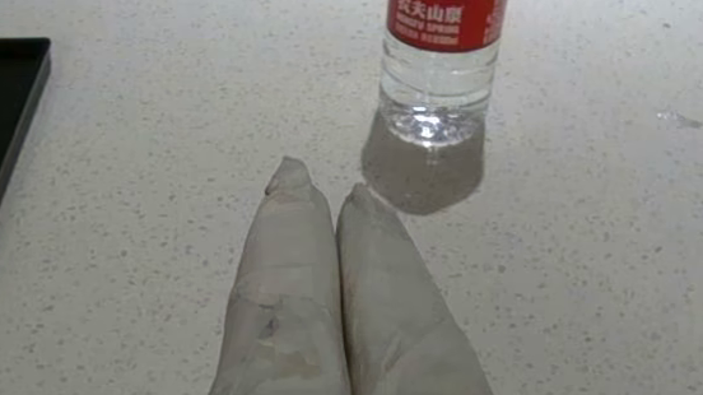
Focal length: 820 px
(1) depth from camera for the surface at x=29, y=348
Solution: roughly 35.1 cm
(2) How far does the camera sit from the surface at x=571, y=370?
Solution: roughly 36.0 cm
(3) If I'm looking through this camera, how far away is the surface at x=186, y=247?
Solution: roughly 40.3 cm
(4) depth of the surface at x=496, y=272
Solution: roughly 40.2 cm
